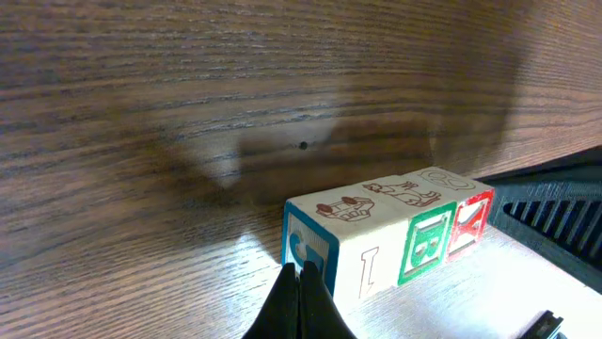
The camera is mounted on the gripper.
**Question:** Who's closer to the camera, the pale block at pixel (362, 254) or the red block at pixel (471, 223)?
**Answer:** pale block

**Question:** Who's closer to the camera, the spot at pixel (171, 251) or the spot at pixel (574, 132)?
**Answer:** spot at pixel (171, 251)

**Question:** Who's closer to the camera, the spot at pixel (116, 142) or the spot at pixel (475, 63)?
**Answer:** spot at pixel (116, 142)

